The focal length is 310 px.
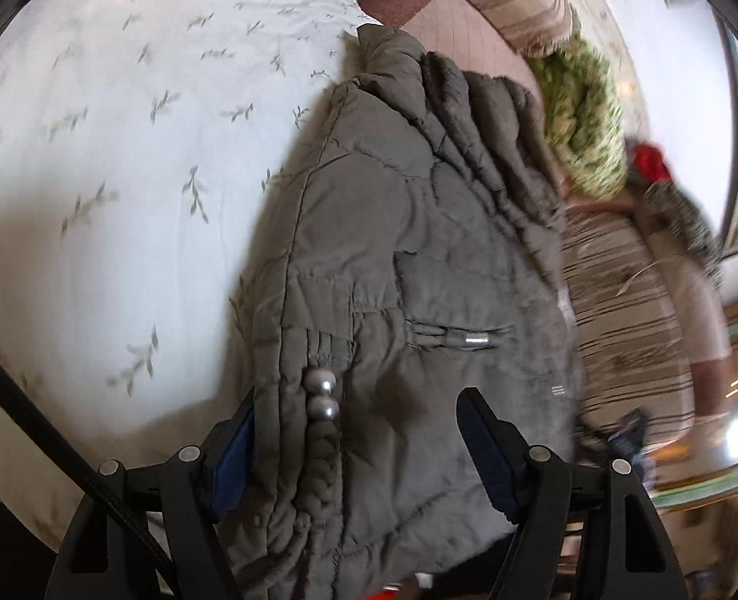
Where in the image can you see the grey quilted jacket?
[419, 276]

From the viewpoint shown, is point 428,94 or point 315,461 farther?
point 428,94

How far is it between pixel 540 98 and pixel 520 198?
51.0 centimetres

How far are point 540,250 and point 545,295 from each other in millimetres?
60

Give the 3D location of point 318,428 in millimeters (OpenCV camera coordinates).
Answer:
(-18, 46, 101)

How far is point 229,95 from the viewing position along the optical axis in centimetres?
11.7

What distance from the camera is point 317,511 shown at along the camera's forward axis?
0.288 ft

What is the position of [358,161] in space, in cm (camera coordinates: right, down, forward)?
(-0.6, -8.1, 16.6)

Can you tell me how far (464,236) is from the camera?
23.3 cm

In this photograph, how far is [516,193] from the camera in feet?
0.983

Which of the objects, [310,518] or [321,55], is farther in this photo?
[321,55]

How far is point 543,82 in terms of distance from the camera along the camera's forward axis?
0.547m

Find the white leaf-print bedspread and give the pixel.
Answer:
(96, 177)

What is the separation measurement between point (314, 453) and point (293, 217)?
96 mm

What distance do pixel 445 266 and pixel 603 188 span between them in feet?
2.633

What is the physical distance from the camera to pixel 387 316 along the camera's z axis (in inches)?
5.87

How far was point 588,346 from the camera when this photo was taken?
2.153 feet

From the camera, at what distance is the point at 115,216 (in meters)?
0.069

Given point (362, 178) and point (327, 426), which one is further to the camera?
point (362, 178)
